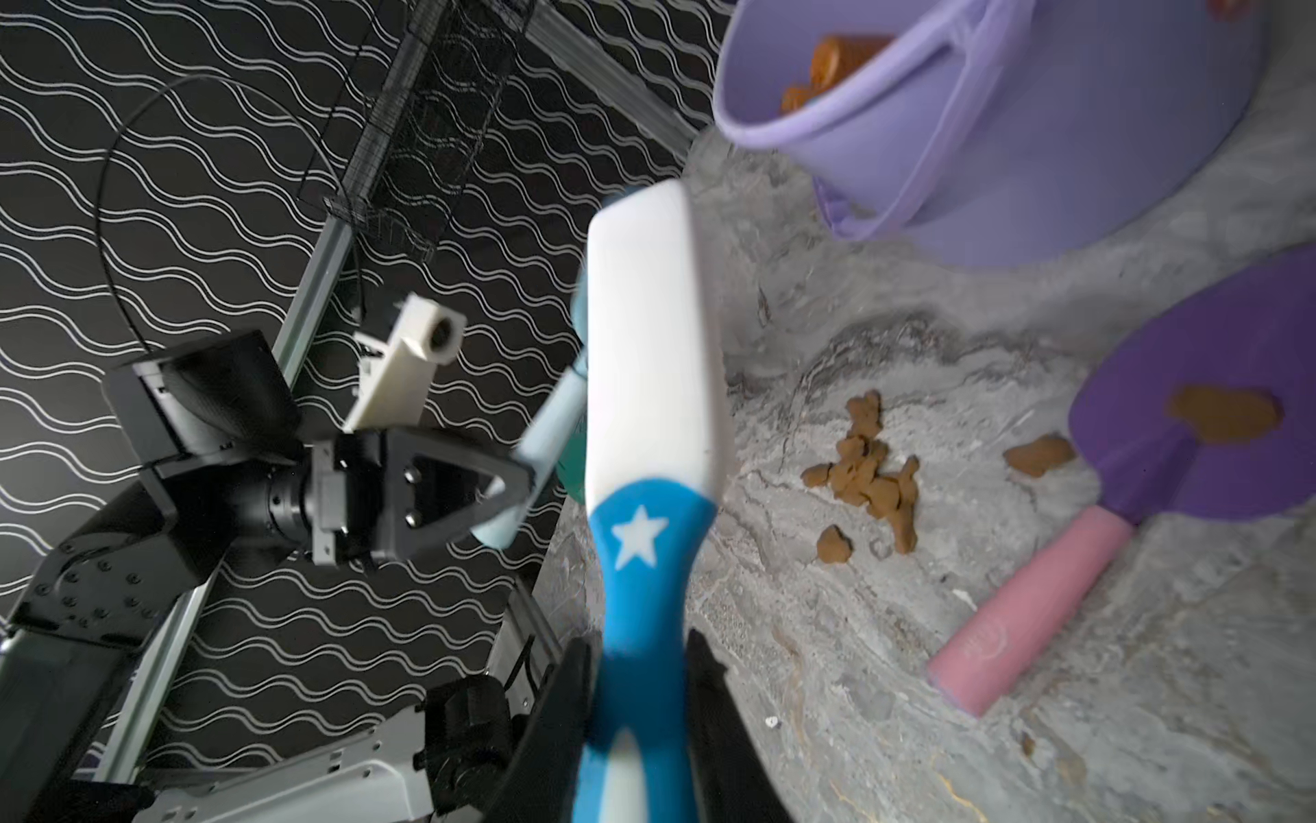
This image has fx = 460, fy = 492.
real length of the pink handle at (998, 644): 103 millimeters
straight-line distance the pink handle at (998, 644) to the lilac plastic bucket at (1030, 118): 204 millimeters
